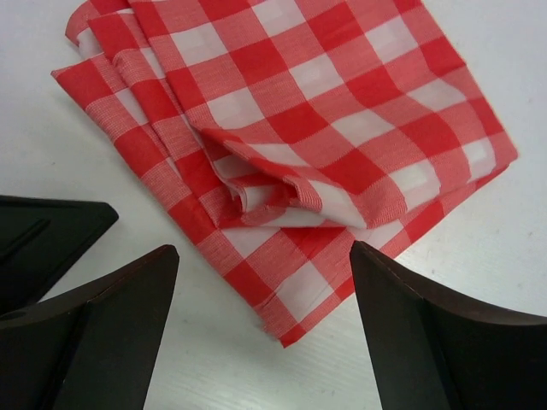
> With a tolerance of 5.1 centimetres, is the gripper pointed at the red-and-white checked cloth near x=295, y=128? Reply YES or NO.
YES
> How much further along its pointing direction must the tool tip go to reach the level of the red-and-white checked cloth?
~10.5 centimetres
